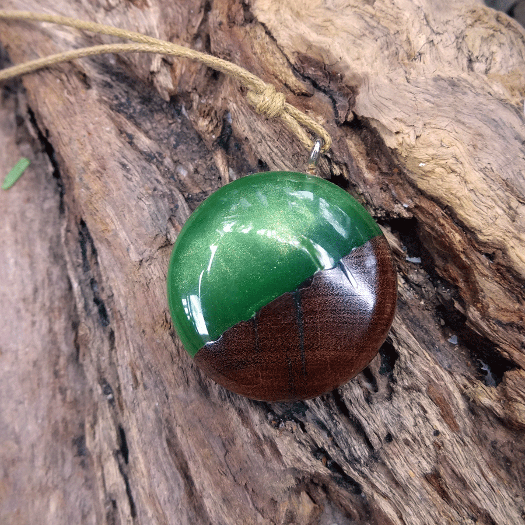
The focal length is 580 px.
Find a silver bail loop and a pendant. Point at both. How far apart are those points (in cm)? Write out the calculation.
Silver bail loop: at (314, 156), depth ≈ 10.4 cm
Pendant: at (281, 287), depth ≈ 8.9 cm
Gap across the image ≈ 2.4 cm
Depth gap = 10.4 - 8.9 = 1.5 cm
Straight-line distance = sqrt(gap across the image^2 + depth gap^2) = sqrt(2.4^2 + 1.5^2) = 2.8 cm
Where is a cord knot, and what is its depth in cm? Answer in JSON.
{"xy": [268, 101], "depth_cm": 10.1}
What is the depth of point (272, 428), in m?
0.104
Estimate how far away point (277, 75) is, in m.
0.113
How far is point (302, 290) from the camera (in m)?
0.089
